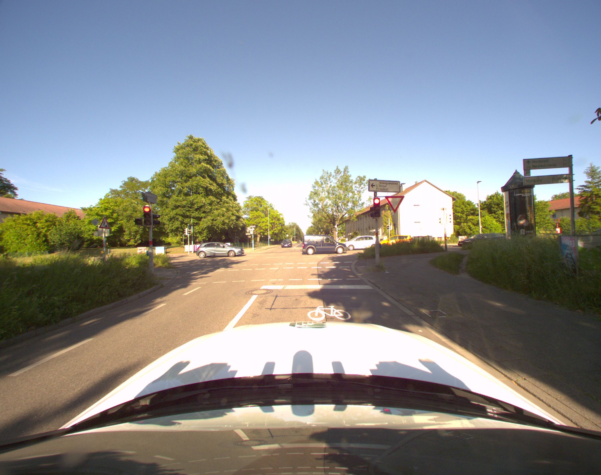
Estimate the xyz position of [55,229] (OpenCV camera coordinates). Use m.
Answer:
(-34.94, -0.90, 31.57)

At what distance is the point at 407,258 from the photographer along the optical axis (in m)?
11.9

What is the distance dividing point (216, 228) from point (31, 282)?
83.0ft

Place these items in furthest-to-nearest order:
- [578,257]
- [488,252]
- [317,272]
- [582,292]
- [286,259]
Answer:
[286,259], [317,272], [488,252], [578,257], [582,292]

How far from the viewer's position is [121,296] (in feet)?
20.2

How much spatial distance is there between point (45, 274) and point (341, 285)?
7.87 m

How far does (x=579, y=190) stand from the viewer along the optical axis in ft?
127

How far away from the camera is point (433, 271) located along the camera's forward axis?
8419 millimetres

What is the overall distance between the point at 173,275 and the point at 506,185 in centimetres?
2188

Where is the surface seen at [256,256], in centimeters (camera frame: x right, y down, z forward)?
(-424, 180, 1977)

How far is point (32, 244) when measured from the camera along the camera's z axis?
2989 centimetres

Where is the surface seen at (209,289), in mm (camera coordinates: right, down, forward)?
(-2946, 1632, 6972)

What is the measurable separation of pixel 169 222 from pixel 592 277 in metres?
33.7

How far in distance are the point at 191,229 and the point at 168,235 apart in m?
4.14

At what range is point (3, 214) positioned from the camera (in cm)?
3529

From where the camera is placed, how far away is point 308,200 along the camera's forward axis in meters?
38.6

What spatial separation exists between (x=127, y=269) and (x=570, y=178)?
12285 millimetres

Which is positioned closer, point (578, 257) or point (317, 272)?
point (578, 257)

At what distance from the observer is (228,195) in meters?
35.3

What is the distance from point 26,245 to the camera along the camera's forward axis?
29841mm

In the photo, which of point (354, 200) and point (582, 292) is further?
point (354, 200)

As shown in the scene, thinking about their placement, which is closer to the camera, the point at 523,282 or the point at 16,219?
the point at 523,282

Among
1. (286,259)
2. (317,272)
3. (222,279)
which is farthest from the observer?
(286,259)
